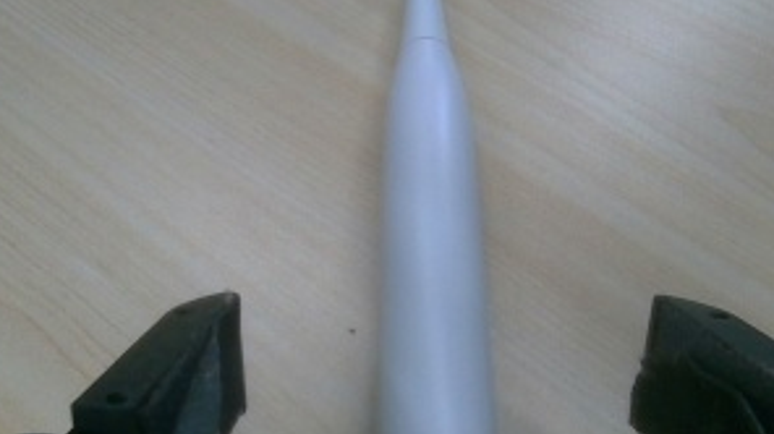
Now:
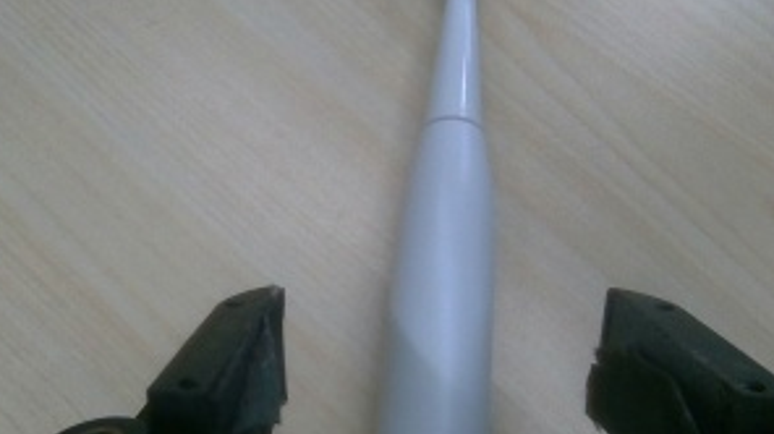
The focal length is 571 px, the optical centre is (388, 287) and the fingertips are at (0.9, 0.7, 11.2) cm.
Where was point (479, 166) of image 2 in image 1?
[451, 75]
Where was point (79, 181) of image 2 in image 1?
[96, 128]
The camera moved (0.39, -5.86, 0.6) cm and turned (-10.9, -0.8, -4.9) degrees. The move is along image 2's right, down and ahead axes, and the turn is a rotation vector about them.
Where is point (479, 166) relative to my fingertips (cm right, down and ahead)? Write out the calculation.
Same point in image 1: (451, 75)
Lens distortion: small
With the camera's turn undone = (451, 75) rotated by (10.9, 0.8, 4.9) degrees = (490, -53)
Parallax in y = -53 − 166 = -219 px
Pixels from centre = -53 − 287 = -340 px
Depth = (focal length × move down − pixels from centre × move ahead) ÷ parallax = (571 × (-5.86) − (-340) × 0.6) ÷ (-219) = (-3346.06 − (-204)) ÷ (-219) = -3142.06 ÷ (-219) = 14.3 cm
Right of the camera = (x − centre x) × depth ÷ focal length = (479 − 388) × 14.3 ÷ 571 = 2.3 cm
Down from the camera = (y − centre y) × depth ÷ focal length = (166 − 287) × 14.3 ÷ 571 = -3.0 cm
From the fingertips = (right, down, depth) − fingertips = (2.3, -3.0, 14.3) − (0.9, 0.7, 11.2) = (1.4, -3.7, 3.1) cm
Would the fingertips close on that exact spot? no
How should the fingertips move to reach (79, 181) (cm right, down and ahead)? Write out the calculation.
Same point in image 1: (96, 128)
Lens distortion: small
With the camera's turn undone = (96, 128) rotated by (10.9, 0.8, 4.9) degrees = (104, -22)
Parallax in y = -22 − 181 = -203 px
Pixels from centre = -22 − 287 = -309 px
Depth = (focal length × move down − pixels from centre × move ahead) ÷ parallax = (571 × (-5.86) − (-309) × 0.6) ÷ (-203) = (-3346.06 − (-185.4)) ÷ (-203) = -3160.66 ÷ (-203) = 15.6 cm
Right of the camera = (x − centre x) × depth ÷ focal length = (79 − 388) × 15.6 ÷ 571 = -8.4 cm
Down from the camera = (y − centre y) × depth ÷ focal length = (181 − 287) × 15.6 ÷ 571 = -2.9 cm
From the fingertips = (right, down, depth) − fingertips = (-8.4, -2.9, 15.6) − (0.9, 0.7, 11.2) = (-9.3, -3.6, 4.4) cm
Would the fingertips close on that exact spot? no
